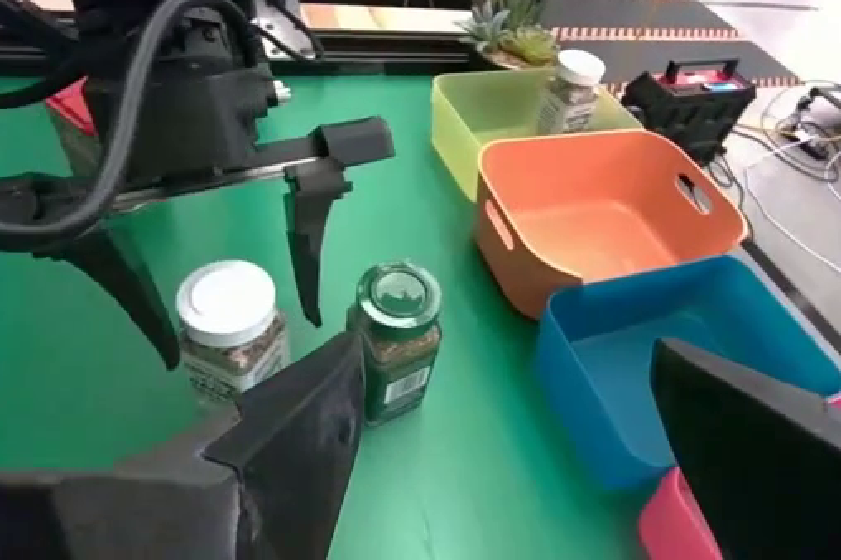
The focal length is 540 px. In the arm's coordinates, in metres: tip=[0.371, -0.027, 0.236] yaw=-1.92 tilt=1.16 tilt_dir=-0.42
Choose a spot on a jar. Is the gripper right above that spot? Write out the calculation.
Jar: pixel (234, 323)
Going straight down, the gripper lands: below the picture
Error right in the picture ~ -0.098 m
Error up in the picture ~ 0.090 m
Picture right, in the arm's axes = (cos(yaw), sin(yaw)) = (cos(-1.92), sin(-1.92)) = (-0.342, -0.940)
Picture up, in the arm's axes = (-sin(yaw), cos(yaw)) = (0.940, -0.342)
Move = error right * picture right + error up * picture up = -0.098 * (-0.342, -0.940) + 0.090 * (0.940, -0.342) = (0.118, 0.061) m
Target = tip + move = (0.371, -0.027) + (0.118, 0.061) = (0.489, 0.034) m
Distance to move = sqrt(0.118**2 + 0.061**2) = 0.133 m
Lined up (within 0.02 m)? 0.133 >= 0.02, so no
